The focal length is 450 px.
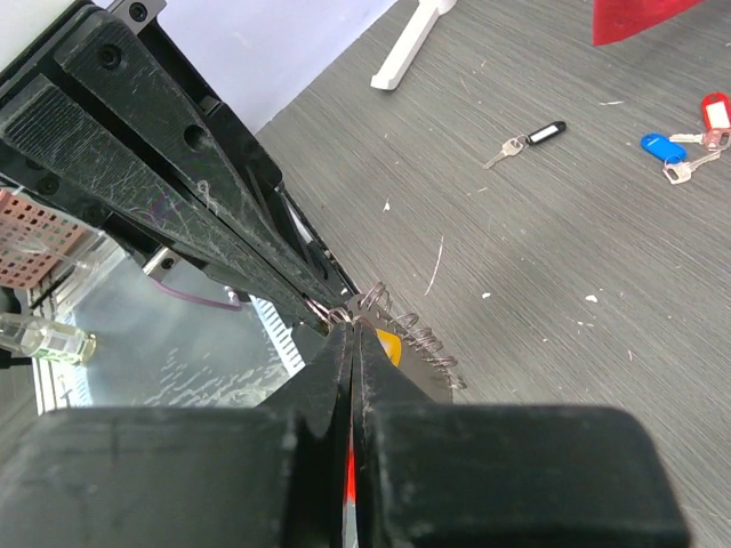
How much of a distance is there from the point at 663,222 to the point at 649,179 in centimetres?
5.1

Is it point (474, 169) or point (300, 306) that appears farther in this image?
point (474, 169)

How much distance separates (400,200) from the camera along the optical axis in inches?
23.78

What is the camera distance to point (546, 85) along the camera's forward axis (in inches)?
22.26

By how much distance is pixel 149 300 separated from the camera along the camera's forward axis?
2.512ft

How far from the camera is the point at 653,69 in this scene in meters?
0.508

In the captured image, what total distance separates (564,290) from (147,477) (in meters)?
0.492

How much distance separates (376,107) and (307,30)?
0.705 feet

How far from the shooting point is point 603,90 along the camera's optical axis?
526 millimetres

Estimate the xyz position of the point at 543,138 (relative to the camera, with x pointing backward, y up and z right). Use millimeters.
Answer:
(-535, 169, 220)

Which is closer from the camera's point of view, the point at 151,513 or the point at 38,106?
the point at 151,513

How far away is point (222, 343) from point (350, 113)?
15.94 inches

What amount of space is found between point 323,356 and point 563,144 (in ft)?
1.695

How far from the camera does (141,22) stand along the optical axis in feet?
0.495

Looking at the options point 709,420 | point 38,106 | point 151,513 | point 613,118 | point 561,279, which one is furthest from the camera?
point 613,118

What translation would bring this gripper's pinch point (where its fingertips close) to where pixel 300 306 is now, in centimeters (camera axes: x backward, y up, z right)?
(-1.3, 0.8, -1.9)

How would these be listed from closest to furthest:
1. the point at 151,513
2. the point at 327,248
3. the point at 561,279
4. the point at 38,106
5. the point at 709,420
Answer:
the point at 151,513, the point at 38,106, the point at 709,420, the point at 561,279, the point at 327,248

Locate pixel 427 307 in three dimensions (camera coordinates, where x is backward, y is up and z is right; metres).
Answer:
(-0.530, -0.033, 0.081)

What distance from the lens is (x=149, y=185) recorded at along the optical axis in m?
0.148

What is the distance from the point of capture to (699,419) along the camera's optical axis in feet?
1.244

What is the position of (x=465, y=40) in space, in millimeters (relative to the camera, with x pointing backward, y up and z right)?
(-655, 351, 156)

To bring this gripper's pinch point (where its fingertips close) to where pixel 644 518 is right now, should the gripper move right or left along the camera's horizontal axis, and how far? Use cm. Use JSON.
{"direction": "right", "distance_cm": 2.1}

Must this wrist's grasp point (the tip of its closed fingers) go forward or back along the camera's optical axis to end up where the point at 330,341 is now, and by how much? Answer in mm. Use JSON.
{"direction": "back", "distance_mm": 27}

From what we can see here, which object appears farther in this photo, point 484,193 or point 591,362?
point 484,193

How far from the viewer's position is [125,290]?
31.80 inches

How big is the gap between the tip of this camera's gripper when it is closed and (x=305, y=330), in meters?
0.453

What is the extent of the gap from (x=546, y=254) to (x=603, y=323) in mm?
94
